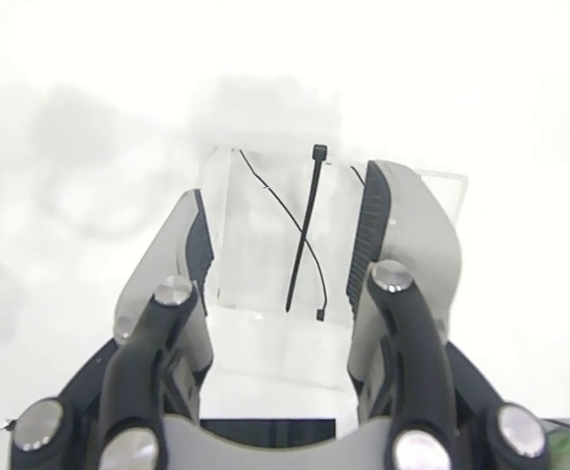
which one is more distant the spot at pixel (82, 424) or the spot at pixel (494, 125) the spot at pixel (494, 125)
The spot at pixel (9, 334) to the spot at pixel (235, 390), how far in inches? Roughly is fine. 5 inches
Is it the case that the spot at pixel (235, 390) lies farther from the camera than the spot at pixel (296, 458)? yes
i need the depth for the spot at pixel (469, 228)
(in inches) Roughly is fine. 7 inches
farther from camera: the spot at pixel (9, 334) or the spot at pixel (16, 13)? the spot at pixel (9, 334)
